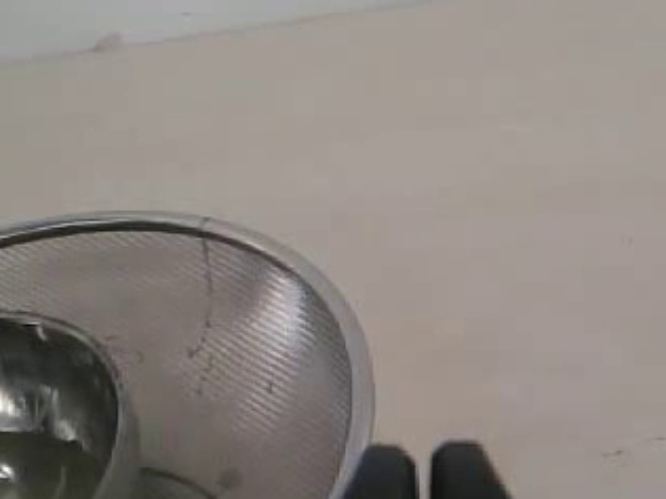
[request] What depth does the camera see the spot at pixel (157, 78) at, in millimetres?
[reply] around 658 millimetres
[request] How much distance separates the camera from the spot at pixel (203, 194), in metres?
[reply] around 0.529 metres
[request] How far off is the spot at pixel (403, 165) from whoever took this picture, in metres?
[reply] around 0.513 metres
